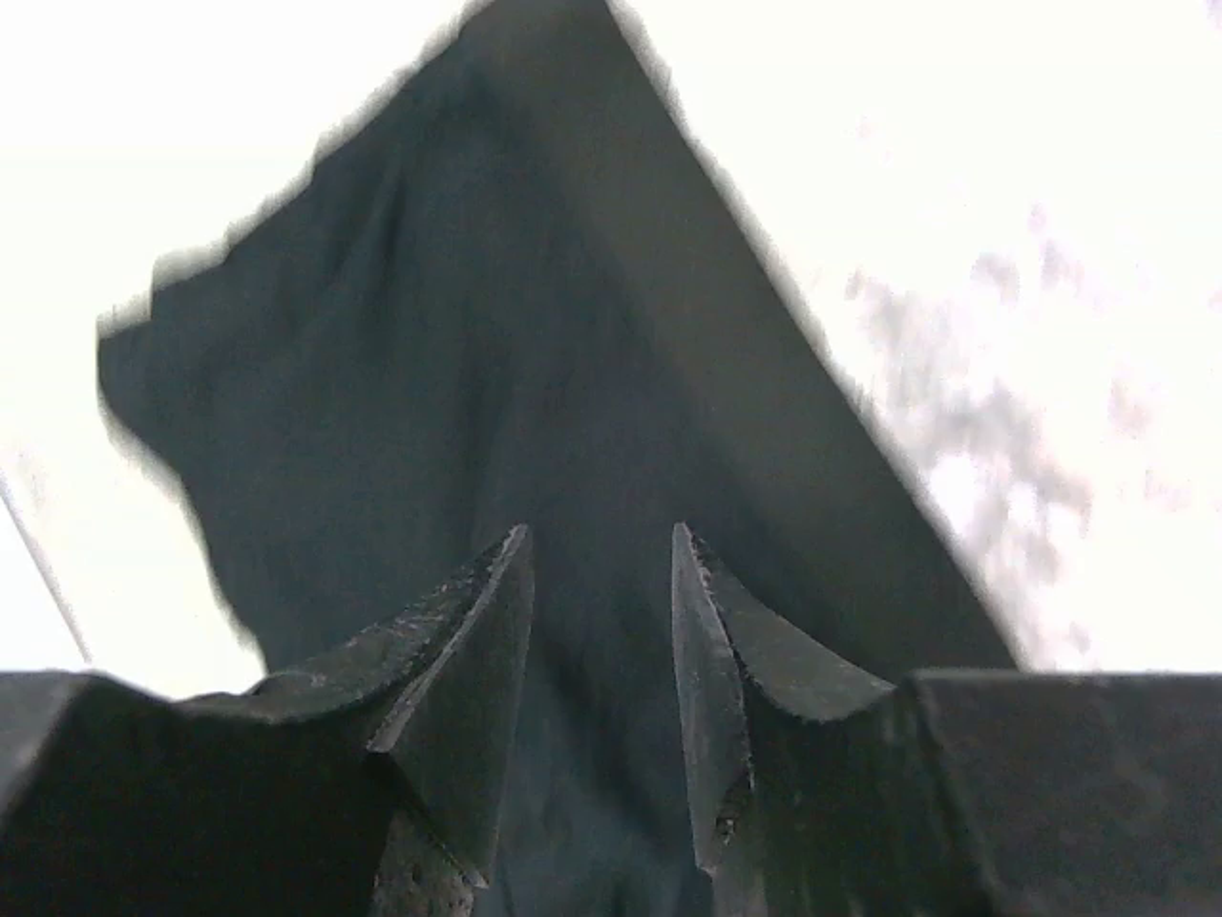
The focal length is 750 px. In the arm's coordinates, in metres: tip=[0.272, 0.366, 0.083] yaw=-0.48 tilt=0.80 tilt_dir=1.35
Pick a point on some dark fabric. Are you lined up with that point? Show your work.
Dark fabric: pixel (480, 325)
Spot straight below the gripper: (669, 496)
Gap right in the image ≈ -0.056 m
Gap up in the image ≈ 0.049 m
Image right, in the arm's axes = (cos(yaw), sin(yaw)) = (cos(-0.48), sin(-0.48)) = (0.887, -0.462)
Image up, in the arm's axes = (-sin(yaw), cos(yaw)) = (0.462, 0.887)
Move = gap right · image right + gap up · image up = -0.056 · (0.887, -0.462) + 0.049 · (0.462, 0.887) = (-0.027, 0.069) m
New position = tip + move = (0.272, 0.366) + (-0.027, 0.069) = (0.245, 0.435) m
Length of the move = √((-0.027)² + 0.069²) = 0.074 m
Lined up (within 0.02 m)? 0.074 ≥ 0.02, so no
